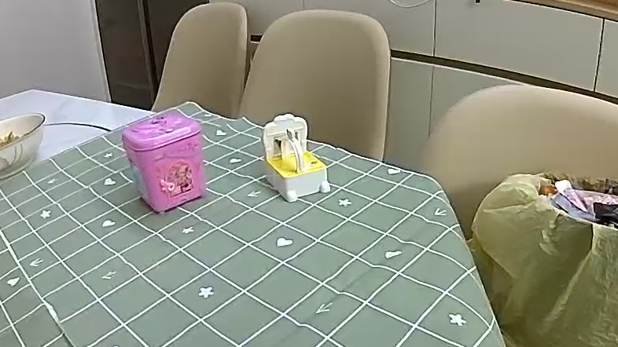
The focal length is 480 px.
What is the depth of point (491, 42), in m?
1.029
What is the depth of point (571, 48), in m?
0.919
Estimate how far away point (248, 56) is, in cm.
133.7
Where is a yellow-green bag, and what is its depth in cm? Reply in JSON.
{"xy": [597, 304], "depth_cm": 38.1}
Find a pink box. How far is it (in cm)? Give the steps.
Location: (165, 144)
Edges: (135, 172), (201, 147)
Size in pixels = sqrt((201 - 135)^2 + (172 - 147)^2) = 71 px
Real size ≈ 7.7 cm
Distance = focal length * real size / size in pixels = 480 * 7.7 / 71 = 52.1 cm
